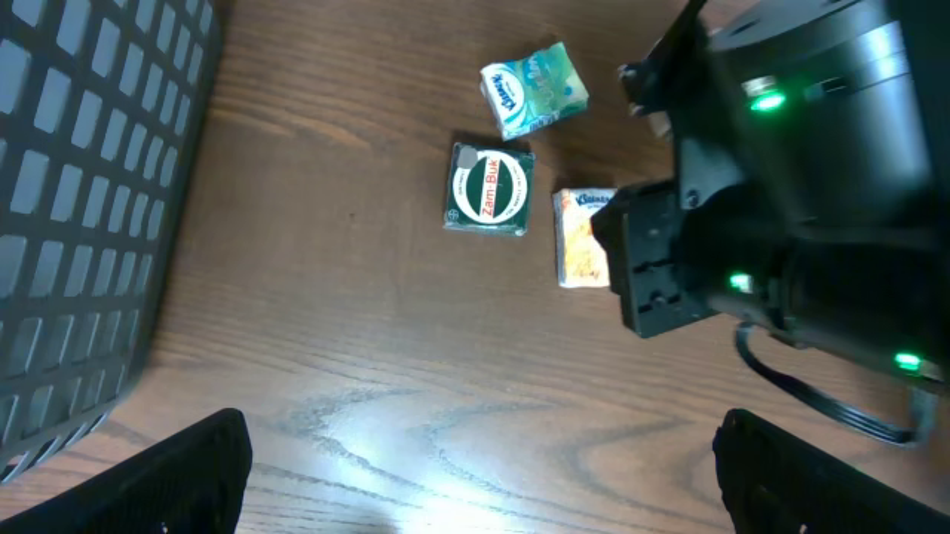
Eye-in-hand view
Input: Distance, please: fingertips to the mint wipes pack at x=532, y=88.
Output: ~12.4 inches.
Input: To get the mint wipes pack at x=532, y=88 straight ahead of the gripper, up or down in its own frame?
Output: Up.
